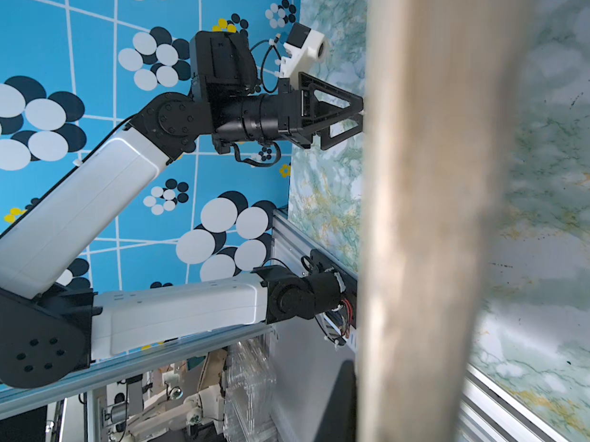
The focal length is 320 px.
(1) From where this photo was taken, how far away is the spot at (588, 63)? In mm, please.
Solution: Roughly 207 mm from the viewpoint.
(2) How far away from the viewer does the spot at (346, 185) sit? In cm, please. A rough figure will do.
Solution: The camera is 51 cm from the spot at (346, 185).
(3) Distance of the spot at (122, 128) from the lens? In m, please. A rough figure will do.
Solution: It's 0.38 m away.
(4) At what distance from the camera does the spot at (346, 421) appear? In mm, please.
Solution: It's 71 mm away.
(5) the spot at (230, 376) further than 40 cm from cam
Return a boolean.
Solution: true
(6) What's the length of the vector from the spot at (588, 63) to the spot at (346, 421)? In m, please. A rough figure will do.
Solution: I'd say 0.30 m.
